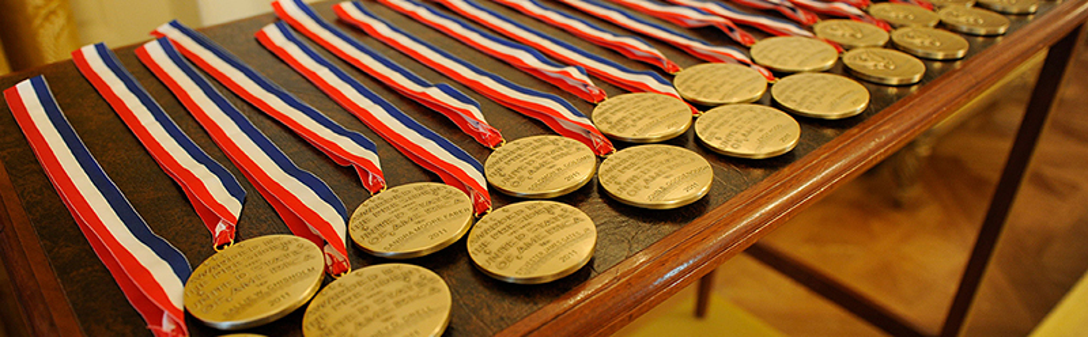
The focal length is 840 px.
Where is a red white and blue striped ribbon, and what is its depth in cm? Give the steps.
Position in the image: (256, 155)
Edges: (147, 44), (348, 269)
Apparent size = √((348 - 147)² + (269 - 44)²) = 302 px
Real size ≈ 16.8 cm
Distance = focal length · real size / apparent size = 840 · 16.8 / 302 = 46.7 cm
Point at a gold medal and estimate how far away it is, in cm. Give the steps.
Position in the image: (255, 281)
Edges: (185, 306), (324, 258)
Apparent size = √((324 - 185)² + (306 - 258)²) = 147 px
Real size ≈ 6.4 cm
Distance = focal length · real size / apparent size = 840 · 6.4 / 147 = 36.6 cm
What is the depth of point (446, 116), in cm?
52.8
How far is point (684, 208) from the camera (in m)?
0.427
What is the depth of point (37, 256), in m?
0.391
